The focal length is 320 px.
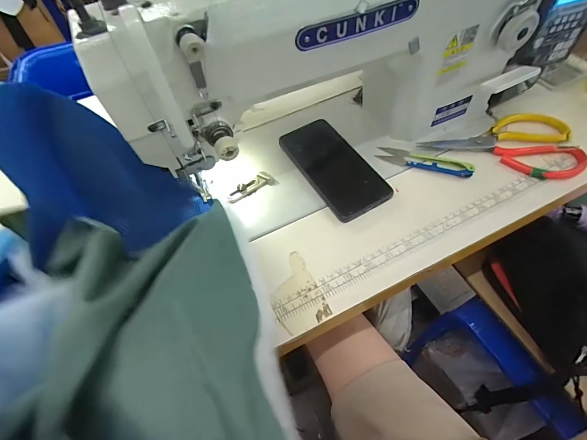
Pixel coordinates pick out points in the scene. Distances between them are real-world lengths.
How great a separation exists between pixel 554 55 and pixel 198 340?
500mm

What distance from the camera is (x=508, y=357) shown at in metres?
0.524

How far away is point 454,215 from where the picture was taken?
368mm

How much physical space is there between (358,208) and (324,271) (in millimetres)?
85

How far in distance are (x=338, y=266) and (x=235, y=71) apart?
0.705 ft

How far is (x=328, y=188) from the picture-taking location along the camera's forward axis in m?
0.390

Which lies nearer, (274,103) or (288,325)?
(288,325)

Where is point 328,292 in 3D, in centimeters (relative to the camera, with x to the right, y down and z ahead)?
(3.6, 7.5, 33.1)

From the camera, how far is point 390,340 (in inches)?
20.31

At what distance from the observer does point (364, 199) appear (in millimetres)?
379

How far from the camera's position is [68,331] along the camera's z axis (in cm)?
17.7

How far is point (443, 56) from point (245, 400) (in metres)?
0.376

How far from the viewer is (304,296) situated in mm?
331

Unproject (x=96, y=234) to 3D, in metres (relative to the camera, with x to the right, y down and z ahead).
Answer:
(-0.133, 0.010, 0.217)

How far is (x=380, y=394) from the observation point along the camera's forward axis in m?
0.440

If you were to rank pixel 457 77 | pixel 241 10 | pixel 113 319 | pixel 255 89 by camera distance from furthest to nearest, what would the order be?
1. pixel 457 77
2. pixel 255 89
3. pixel 241 10
4. pixel 113 319

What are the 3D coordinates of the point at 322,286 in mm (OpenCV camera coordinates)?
(30, 70, 335)

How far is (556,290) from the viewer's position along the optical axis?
0.501 m

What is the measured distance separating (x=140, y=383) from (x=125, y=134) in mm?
192

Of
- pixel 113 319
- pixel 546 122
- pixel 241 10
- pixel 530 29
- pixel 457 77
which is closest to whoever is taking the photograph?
pixel 113 319

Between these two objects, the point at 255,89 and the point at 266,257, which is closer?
the point at 255,89

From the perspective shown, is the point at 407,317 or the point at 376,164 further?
the point at 407,317

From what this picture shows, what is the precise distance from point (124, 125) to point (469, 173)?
0.373 metres
